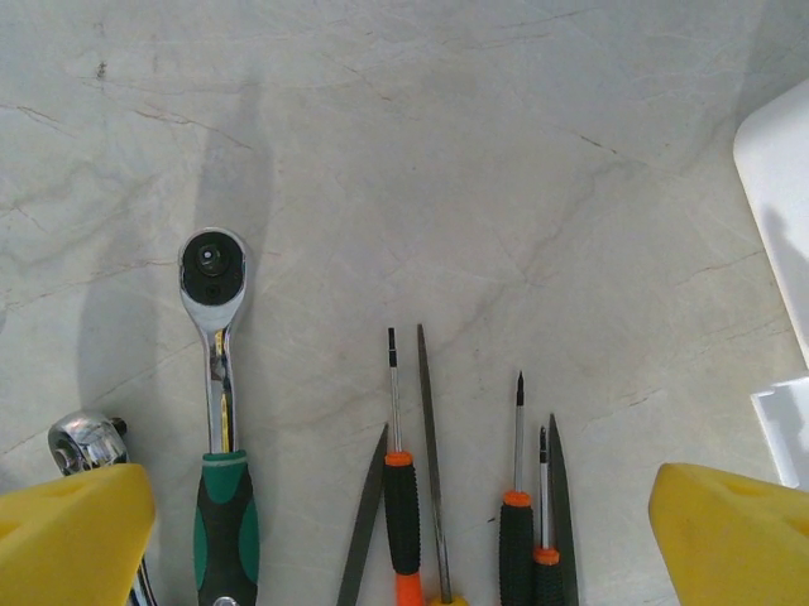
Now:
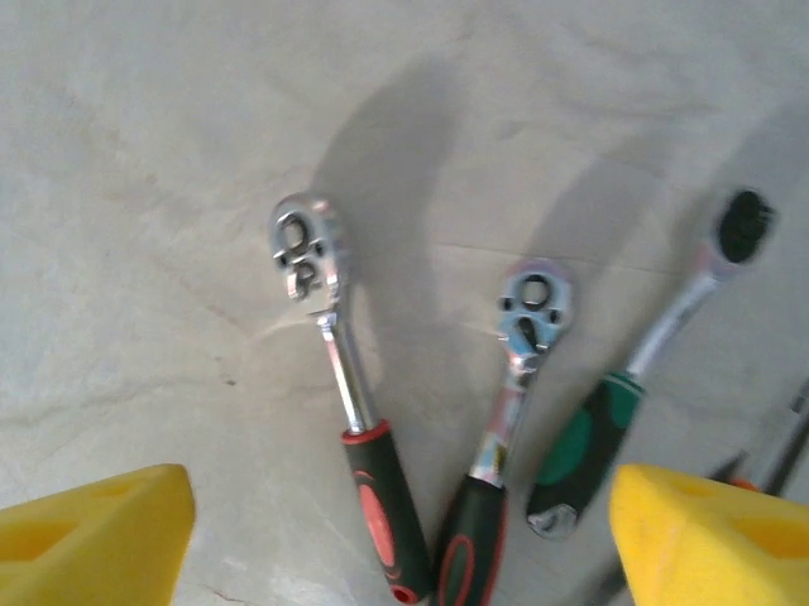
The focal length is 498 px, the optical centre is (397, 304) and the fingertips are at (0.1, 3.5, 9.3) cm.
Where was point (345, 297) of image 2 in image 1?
out of view
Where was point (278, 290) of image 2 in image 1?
out of view
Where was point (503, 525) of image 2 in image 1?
out of view
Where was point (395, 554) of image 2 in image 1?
out of view
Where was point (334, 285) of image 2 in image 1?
out of view
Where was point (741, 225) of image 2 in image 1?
[202, 270]
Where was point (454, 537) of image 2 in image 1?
out of view
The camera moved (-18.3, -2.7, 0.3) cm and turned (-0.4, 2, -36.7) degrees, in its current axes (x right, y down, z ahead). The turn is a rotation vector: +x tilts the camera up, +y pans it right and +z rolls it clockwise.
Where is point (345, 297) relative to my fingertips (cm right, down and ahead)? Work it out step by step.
In image 1: out of view, so can't triangulate
Depth by eye: about 17.3 cm
Right of the camera = (x - centre x) * depth / focal length = (345 - 397) * 17.3 / 498 = -1.8 cm
Down from the camera = (y - centre y) * depth / focal length = (297 - 304) * 17.3 / 498 = -0.2 cm
From the fingertips = (right, down, depth) - fingertips = (-1.8, -0.2, 17.3) - (0.1, 3.5, 9.3) = (-1.9, -3.7, 8.0) cm
Is that point where the fingertips would close? no
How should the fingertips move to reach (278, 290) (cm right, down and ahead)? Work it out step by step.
In image 1: out of view, so can't triangulate
Depth by eye: about 18.3 cm
Right of the camera = (x - centre x) * depth / focal length = (278 - 397) * 18.3 / 498 = -4.4 cm
Down from the camera = (y - centre y) * depth / focal length = (290 - 304) * 18.3 / 498 = -0.5 cm
From the fingertips = (right, down, depth) - fingertips = (-4.4, -0.5, 18.3) - (0.1, 3.5, 9.3) = (-4.5, -4.0, 9.0) cm
Is that point where the fingertips would close? no
